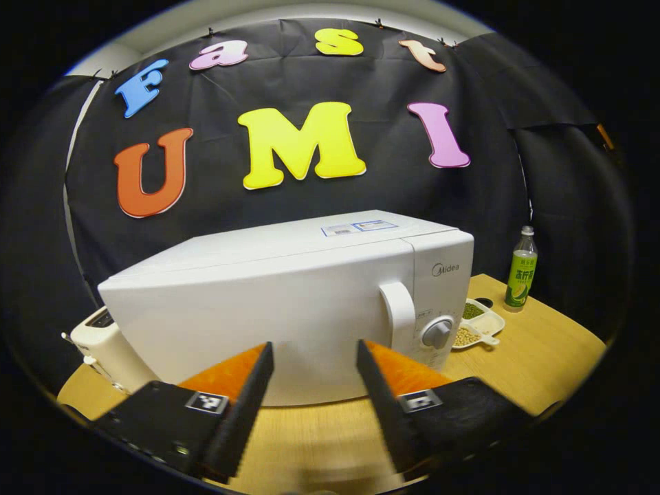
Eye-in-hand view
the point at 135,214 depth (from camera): 18 inches.
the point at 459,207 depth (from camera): 24 inches.
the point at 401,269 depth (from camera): 7 inches.
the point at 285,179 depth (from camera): 22 inches.
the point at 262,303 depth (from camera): 6 inches.
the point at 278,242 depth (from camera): 9 inches.
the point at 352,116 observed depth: 22 inches.
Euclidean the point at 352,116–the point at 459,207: 18 inches.
